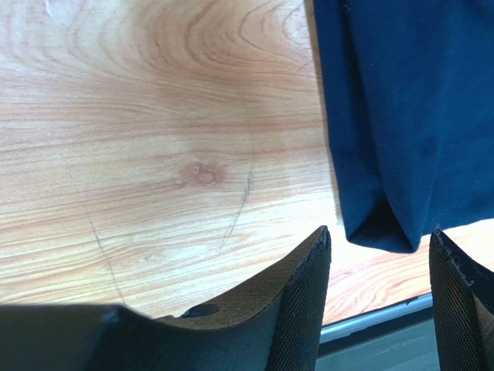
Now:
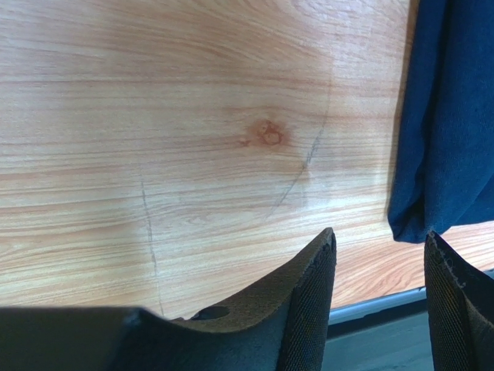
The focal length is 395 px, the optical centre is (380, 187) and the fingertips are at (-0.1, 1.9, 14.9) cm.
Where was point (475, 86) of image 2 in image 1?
[400, 101]
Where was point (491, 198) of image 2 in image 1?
[442, 203]
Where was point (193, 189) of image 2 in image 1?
[143, 229]
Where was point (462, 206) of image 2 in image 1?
[421, 212]
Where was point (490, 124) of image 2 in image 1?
[422, 132]
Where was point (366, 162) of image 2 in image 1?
[306, 189]
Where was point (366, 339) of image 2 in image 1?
[357, 356]
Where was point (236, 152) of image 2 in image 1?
[175, 193]
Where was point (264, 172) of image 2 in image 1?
[207, 208]
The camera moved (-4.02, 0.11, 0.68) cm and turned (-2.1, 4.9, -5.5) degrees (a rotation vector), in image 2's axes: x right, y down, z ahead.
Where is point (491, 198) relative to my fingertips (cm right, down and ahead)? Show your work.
Match in image 1: (442, 203)
Lens distortion: small
Without the rotation = (442, 203) rotated by (2.1, -4.9, 5.5) degrees = (407, 193)
Parallax in x = 407 - 491 = -84 px
Pixels from centre = 407 - 380 = 27 px
Depth = (focal length * move right - pixels from centre * move ahead) / parallax = (395 * (-4.02) - 27 * 0.68) / (-84) = (-1587.9 - 18.36) / (-84) = -1606.26 / (-84) = 19.1 cm
Right of the camera = (x - centre x) * depth / focal length = (491 - 380) * 19.1 / 395 = 5.4 cm
Down from the camera = (y - centre y) * depth / focal length = (198 - 187) * 19.1 / 395 = 0.5 cm
From the fingertips = (right, down, depth) - fingertips = (5.4, 0.5, 19.1) - (-0.1, 1.9, 14.9) = (5.5, -1.4, 4.2) cm
Between the fingers? no
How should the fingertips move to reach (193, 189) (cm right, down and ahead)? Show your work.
Match in image 1: (143, 229)
Lens distortion: small
Without the rotation = (143, 229) rotated by (2.1, -4.9, 5.5) degrees = (93, 191)
Parallax in x = 93 - 193 = -100 px
Pixels from centre = 93 - 380 = -287 px
Depth = (focal length * move right - pixels from centre * move ahead) / parallax = (395 * (-4.02) - (-287) * 0.68) / (-100) = (-1587.9 - (-195.16)) / (-100) = -1392.74 / (-100) = 13.9 cm
Right of the camera = (x - centre x) * depth / focal length = (193 - 380) * 13.9 / 395 = -6.6 cm
Down from the camera = (y - centre y) * depth / focal length = (189 - 187) * 13.9 / 395 = 0.1 cm
From the fingertips = (right, down, depth) - fingertips = (-6.6, 0.1, 13.9) - (-0.1, 1.9, 14.9) = (-6.5, -1.8, -1.0) cm
Between the fingers? no
